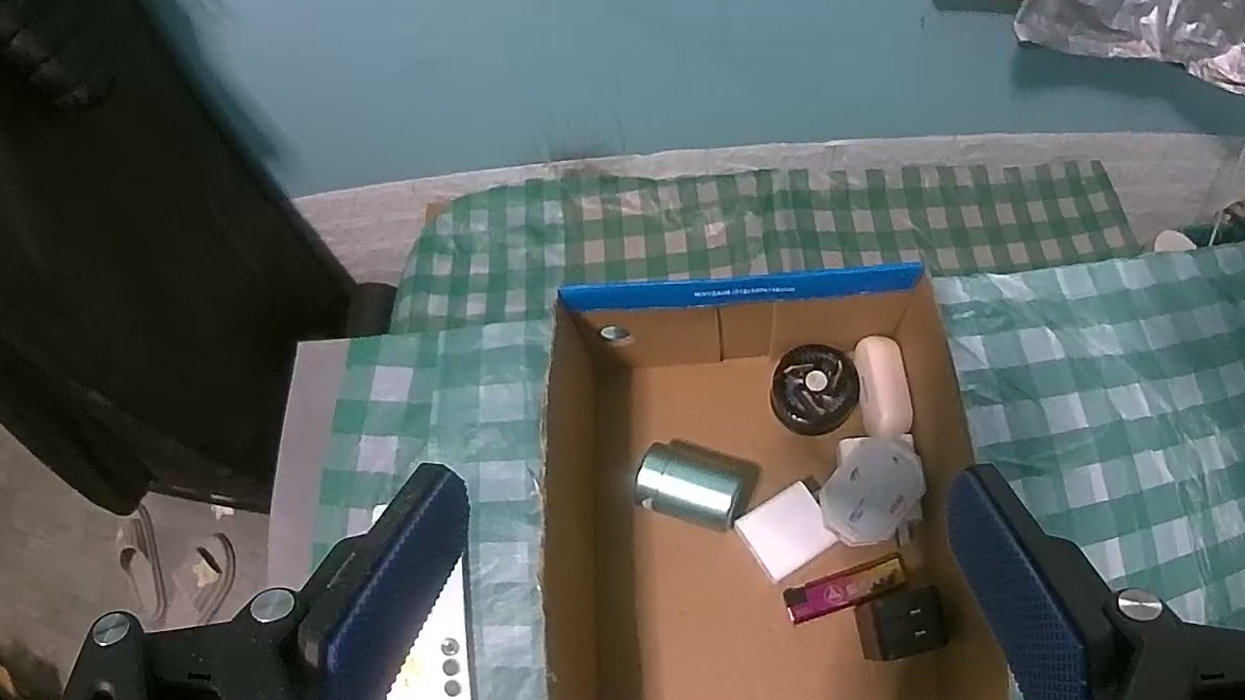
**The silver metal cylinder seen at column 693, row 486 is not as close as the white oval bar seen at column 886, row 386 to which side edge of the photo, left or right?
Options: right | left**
right

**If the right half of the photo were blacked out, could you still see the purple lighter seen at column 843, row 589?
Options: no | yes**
no

